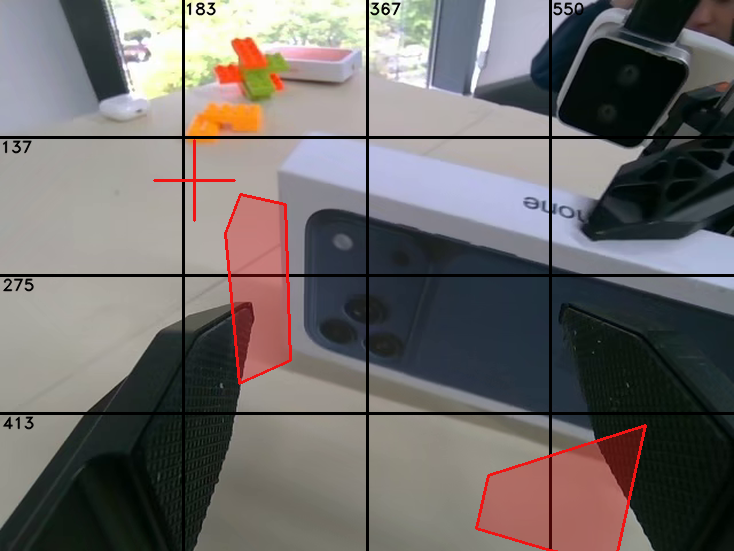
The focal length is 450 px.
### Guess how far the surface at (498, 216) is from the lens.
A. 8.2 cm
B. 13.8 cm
B.

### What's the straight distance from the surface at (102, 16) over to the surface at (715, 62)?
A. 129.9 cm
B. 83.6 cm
B.

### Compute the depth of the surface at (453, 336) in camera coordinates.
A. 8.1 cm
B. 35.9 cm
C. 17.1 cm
C.

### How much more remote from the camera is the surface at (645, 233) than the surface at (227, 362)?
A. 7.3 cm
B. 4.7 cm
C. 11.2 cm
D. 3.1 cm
B.

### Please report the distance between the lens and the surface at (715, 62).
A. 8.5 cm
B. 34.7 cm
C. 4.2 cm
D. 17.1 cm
D.

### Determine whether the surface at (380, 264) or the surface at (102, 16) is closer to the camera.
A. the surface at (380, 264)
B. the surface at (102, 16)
A.

